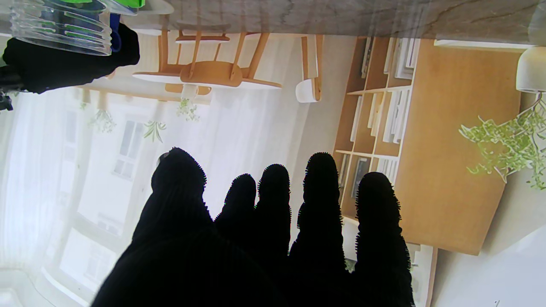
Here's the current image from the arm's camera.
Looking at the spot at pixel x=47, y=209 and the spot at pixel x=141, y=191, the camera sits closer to the spot at pixel x=141, y=191.
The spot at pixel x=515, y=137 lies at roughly 14.3 inches from the camera.
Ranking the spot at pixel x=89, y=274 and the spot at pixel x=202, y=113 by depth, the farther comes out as the spot at pixel x=89, y=274.
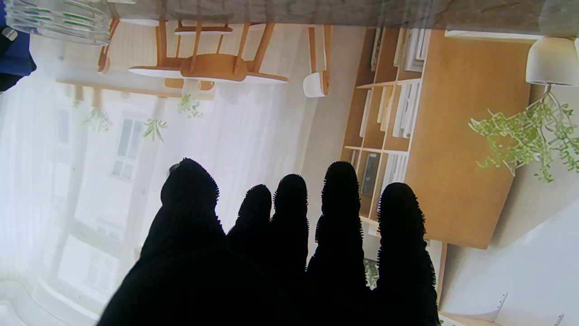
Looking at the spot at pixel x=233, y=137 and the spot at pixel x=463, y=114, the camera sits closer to the spot at pixel x=463, y=114.
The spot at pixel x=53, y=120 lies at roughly 26.5 inches from the camera.
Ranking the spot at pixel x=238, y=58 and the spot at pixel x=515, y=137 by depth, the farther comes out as the spot at pixel x=238, y=58.
